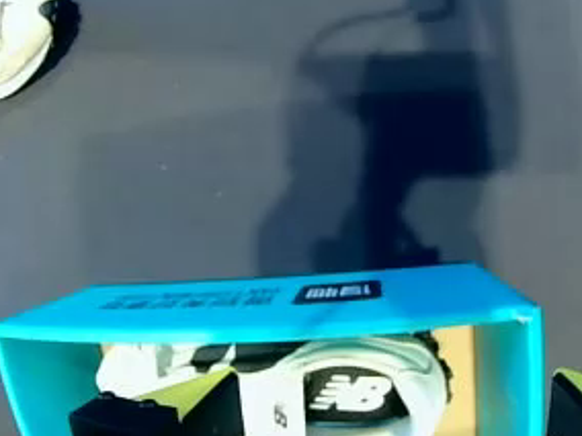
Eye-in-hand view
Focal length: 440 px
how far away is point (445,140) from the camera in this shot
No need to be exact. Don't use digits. Thirty-three centimetres
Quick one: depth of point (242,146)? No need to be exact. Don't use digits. Thirty-six centimetres
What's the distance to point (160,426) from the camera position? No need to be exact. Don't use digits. Seven centimetres
